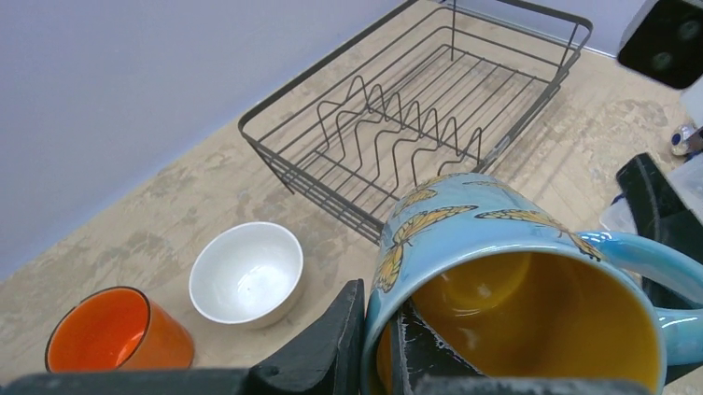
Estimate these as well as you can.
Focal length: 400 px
After exchanging the two side halves of this picture, would the right half contain the mug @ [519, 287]?
no

Suppose the mug and the handle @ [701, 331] swapped spots. In the image, which side of the handle would the mug then be on: left or right?
right

The handle lands on which side, right or left, if the image is flipped top-to-bottom?
right

With 12 o'clock as straight ahead, which is closer to the direction of the white bowl @ [245, 277] for a viewer in front of the camera looking back at it: 3 o'clock or 9 o'clock?
3 o'clock

